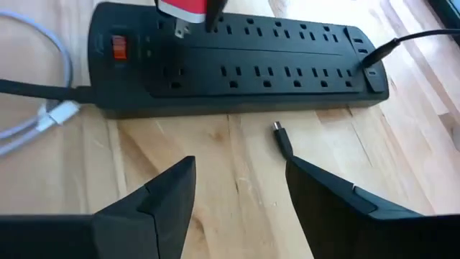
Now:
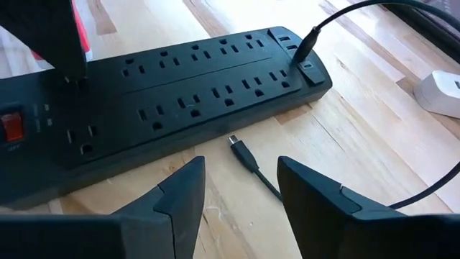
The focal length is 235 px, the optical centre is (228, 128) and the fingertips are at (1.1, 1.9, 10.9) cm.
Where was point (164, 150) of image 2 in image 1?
[229, 110]
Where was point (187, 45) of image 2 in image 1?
[271, 20]
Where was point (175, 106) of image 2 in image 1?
[252, 72]
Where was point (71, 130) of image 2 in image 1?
[165, 66]
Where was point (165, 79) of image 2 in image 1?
[247, 45]
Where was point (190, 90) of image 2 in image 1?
[267, 62]
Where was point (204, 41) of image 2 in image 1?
[286, 20]
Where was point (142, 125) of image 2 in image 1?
[221, 80]
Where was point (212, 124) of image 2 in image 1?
[278, 98]
